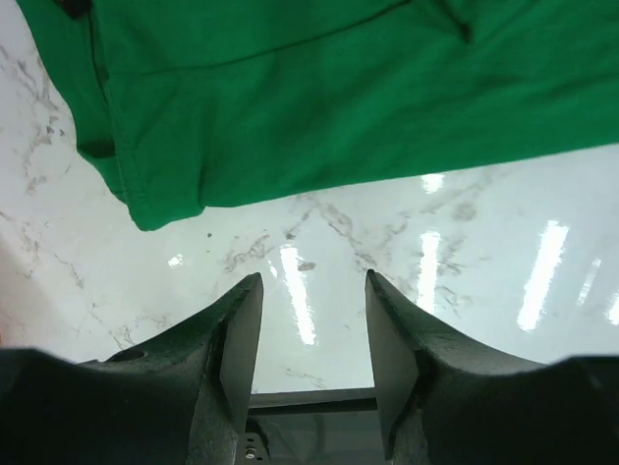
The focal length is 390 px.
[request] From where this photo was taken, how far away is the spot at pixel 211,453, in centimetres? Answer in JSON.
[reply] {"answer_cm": 8}
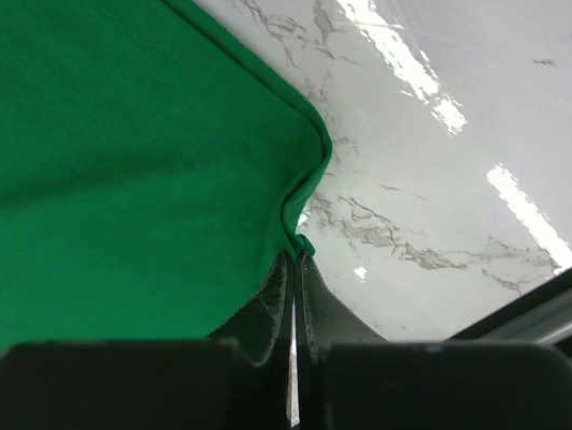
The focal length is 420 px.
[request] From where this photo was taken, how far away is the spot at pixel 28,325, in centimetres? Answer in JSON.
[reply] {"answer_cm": 22}
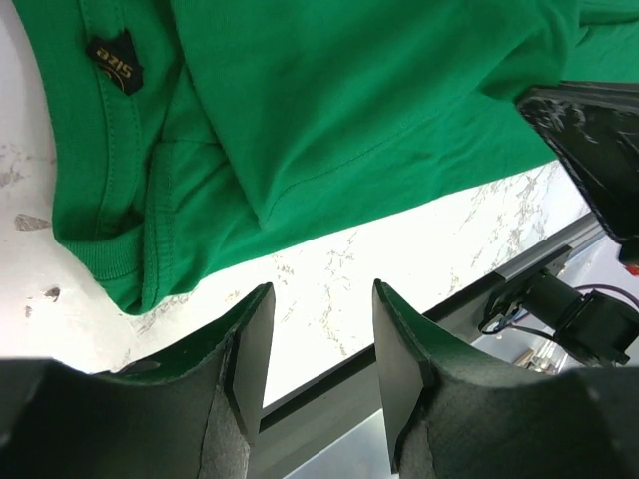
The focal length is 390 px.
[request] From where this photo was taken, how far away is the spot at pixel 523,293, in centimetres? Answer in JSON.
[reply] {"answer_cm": 55}
